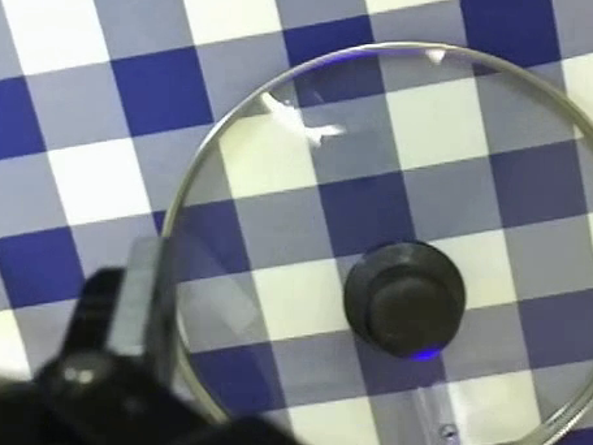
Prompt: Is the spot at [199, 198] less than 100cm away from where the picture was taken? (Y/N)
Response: Y

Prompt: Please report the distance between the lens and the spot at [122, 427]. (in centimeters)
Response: 10.5cm

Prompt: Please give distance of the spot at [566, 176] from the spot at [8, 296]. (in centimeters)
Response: 29.9cm

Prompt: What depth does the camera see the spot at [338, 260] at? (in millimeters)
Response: 504mm

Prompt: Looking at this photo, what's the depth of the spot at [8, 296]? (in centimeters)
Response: 51.0cm

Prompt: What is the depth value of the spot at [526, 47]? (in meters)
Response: 0.471m

